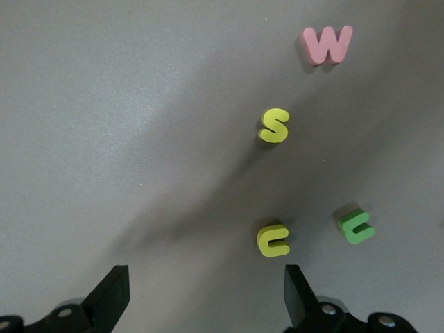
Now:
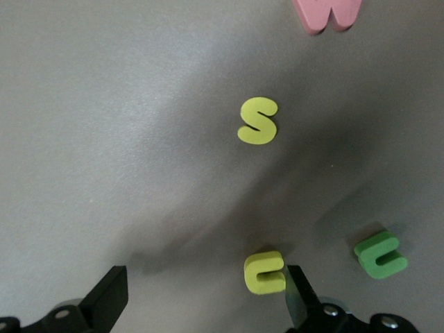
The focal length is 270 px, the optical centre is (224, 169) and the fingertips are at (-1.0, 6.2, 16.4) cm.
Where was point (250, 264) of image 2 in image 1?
[263, 234]
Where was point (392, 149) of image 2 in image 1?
[368, 150]
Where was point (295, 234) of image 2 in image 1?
[297, 211]
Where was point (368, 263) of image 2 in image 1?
[348, 232]
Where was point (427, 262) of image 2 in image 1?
[387, 231]
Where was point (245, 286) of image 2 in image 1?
[258, 250]
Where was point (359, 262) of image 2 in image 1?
[340, 231]
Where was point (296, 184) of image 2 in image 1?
[300, 172]
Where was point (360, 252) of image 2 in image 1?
[342, 224]
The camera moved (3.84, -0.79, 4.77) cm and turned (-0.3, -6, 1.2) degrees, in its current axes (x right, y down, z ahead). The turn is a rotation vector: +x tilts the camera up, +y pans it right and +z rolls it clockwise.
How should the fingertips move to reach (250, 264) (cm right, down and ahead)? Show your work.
In image 1: (263, 234)
Lens distortion: small
Without the rotation = (263, 234) rotated by (0.3, 6, -1.2) degrees = (294, 233)
Disparity in x = 294 - 250 = 44 px
Pixels from centre = 294 - 224 = 70 px
Depth = (focal length · move right - pixels from centre · move ahead) / disparity = (270 · 3.84 - 70 · 4.77) / 44 = (1036.8 - 333.9) / 44 = 702.9 / 44 = 16.0 cm
Right of the camera = (x - centre x) · depth / focal length = (250 - 224) · 16.0 / 270 = 1.5 cm
Down from the camera = (y - centre y) · depth / focal length = (264 - 169) · 16.0 / 270 = 5.6 cm
Offset = (right, down, depth) - fingertips = (1.5, 5.6, 16.0) - (-1.0, 6.2, 16.4) = (2.5, -0.6, -0.4) cm
Would closing now pinch that exact spot? maybe
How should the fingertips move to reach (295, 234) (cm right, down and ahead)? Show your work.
In image 1: (297, 211)
Lens distortion: small
Without the rotation = (297, 211) rotated by (0.3, 6, -1.2) degrees = (329, 209)
Disparity in x = 329 - 295 = 34 px
Pixels from centre = 329 - 224 = 105 px
Depth = (focal length · move right - pixels from centre · move ahead) / disparity = (270 · 3.84 - 105 · 4.77) / 34 = (1036.8 - 500.85) / 34 = 535.95 / 34 = 15.8 cm
Right of the camera = (x - centre x) · depth / focal length = (295 - 224) · 15.8 / 270 = 4.2 cm
Down from the camera = (y - centre y) · depth / focal length = (234 - 169) · 15.8 / 270 = 3.8 cm
Offset = (right, down, depth) - fingertips = (4.2, 3.8, 15.8) - (-1.0, 6.2, 16.4) = (5.2, -2.4, -0.6) cm
Would closing now pinch that exact spot? no
